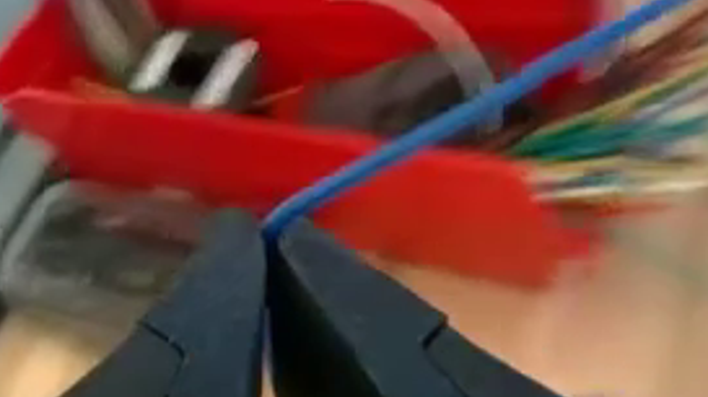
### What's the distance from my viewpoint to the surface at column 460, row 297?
The depth is 38.5 cm.

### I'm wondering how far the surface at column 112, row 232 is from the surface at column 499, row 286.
Around 18.5 cm, point to point.

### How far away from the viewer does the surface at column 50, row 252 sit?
41.4 cm from the camera.

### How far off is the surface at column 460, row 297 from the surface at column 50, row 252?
Straight line: 20.1 cm.

